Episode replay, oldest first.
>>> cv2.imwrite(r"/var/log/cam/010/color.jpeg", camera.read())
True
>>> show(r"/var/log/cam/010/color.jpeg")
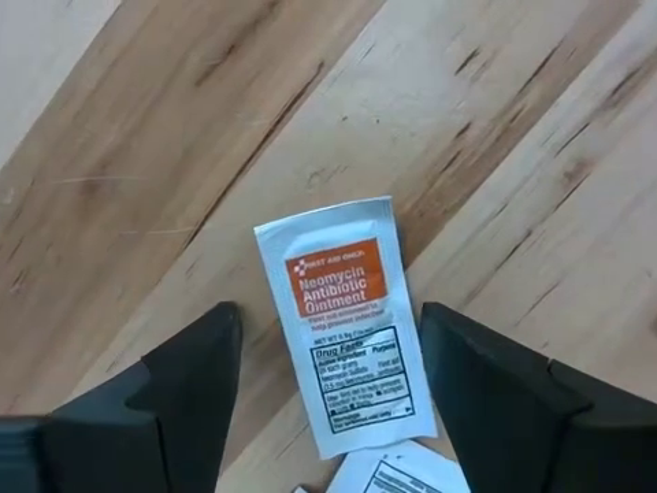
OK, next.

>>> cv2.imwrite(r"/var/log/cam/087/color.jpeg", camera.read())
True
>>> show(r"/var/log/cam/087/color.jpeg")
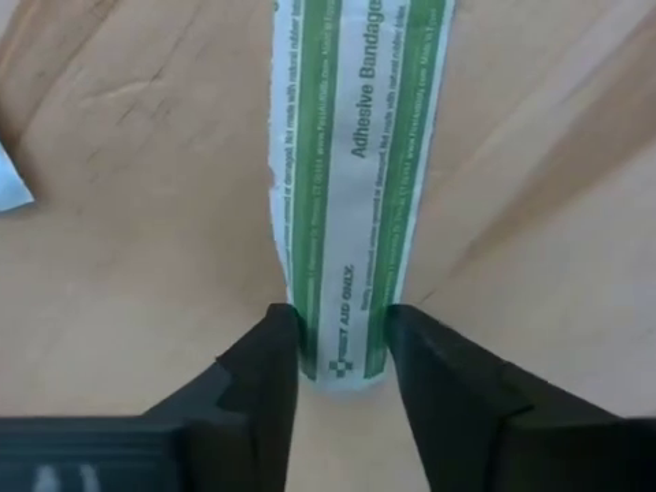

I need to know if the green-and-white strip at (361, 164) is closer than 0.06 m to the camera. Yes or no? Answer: No.
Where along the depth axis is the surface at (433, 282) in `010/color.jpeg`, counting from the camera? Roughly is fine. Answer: About 0.09 m.
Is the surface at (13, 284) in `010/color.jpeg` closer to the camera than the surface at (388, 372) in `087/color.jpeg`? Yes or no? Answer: Yes.
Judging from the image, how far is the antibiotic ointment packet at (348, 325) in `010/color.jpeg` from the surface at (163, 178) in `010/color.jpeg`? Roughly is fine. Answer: About 0.05 m.
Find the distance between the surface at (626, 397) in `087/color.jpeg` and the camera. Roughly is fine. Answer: About 0.10 m.
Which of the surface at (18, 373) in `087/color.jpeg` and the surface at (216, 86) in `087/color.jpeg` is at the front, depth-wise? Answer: The surface at (216, 86) in `087/color.jpeg`.
